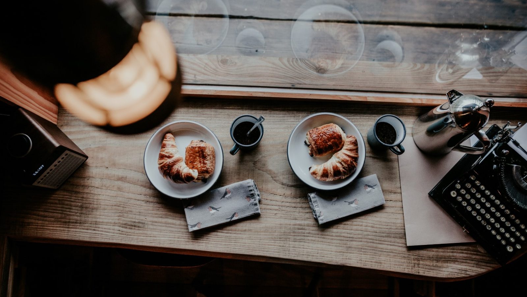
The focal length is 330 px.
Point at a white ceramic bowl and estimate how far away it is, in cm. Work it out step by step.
Location: (181, 141)
Opposite edges: (166, 194), (195, 121)
Size in pixels = √((195 − 166)² + (194 − 121)²) = 79 px
Real size ≈ 20.0 cm
Distance = focal length × real size / size in pixels = 330 × 20.0 / 79 = 83.5 cm
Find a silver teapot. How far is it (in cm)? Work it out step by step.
Location: (453, 124)
Opposite edges: (415, 141), (493, 103)
Size in pixels = √((493 − 415)² + (141 − 103)²) = 87 px
Real size ≈ 19.8 cm
Distance = focal length × real size / size in pixels = 330 × 19.8 / 87 = 75.1 cm
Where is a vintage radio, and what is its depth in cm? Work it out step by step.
Location: (39, 150)
Opposite edges: (4, 120), (68, 176)
Size in pixels = √((68 − 4)² + (176 − 120)²) = 85 px
Real size ≈ 19.5 cm
Distance = focal length × real size / size in pixels = 330 × 19.5 / 85 = 75.7 cm
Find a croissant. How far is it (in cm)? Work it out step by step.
Location: (174, 163)
Opposite edges: (163, 139), (185, 182)
Size in pixels = √((185 − 163)² + (182 − 139)²) = 48 px
Real size ≈ 11.9 cm
Distance = focal length × real size / size in pixels = 330 × 11.9 / 48 = 81.8 cm
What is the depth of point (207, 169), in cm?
79.9
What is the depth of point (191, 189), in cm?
84.0
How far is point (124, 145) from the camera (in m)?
0.88
